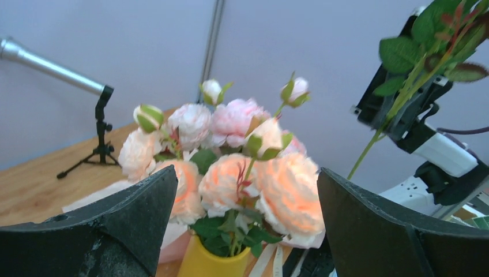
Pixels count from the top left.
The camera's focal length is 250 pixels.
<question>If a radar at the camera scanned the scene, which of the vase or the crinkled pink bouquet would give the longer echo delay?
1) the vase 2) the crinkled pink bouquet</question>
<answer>1) the vase</answer>
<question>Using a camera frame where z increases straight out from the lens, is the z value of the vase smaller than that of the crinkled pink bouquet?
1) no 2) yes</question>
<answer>1) no</answer>
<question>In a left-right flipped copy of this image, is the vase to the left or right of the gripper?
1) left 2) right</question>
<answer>2) right</answer>
